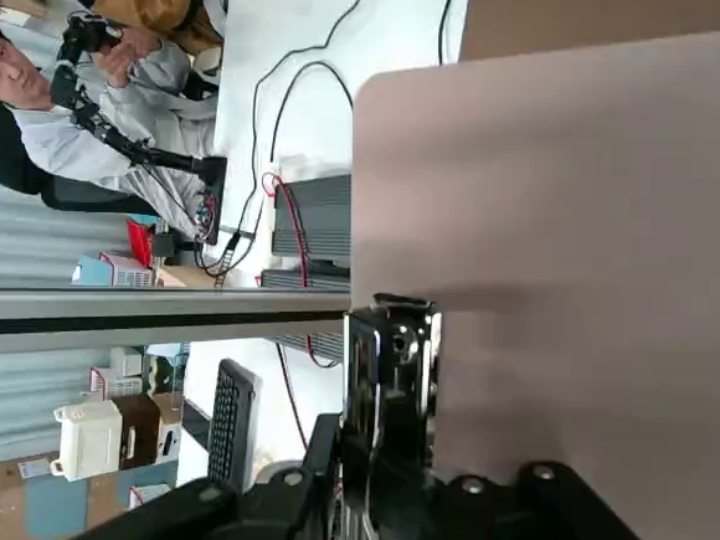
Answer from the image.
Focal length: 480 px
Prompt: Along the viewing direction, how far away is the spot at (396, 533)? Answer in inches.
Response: 3.2

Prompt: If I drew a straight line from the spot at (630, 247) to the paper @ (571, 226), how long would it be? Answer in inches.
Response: 0.5

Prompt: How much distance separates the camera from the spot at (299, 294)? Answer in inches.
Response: 18.3

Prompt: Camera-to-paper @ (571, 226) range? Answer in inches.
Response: 4.2

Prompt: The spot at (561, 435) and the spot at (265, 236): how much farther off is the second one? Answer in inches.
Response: 32.3

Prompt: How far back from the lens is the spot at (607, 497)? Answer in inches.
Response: 4.3

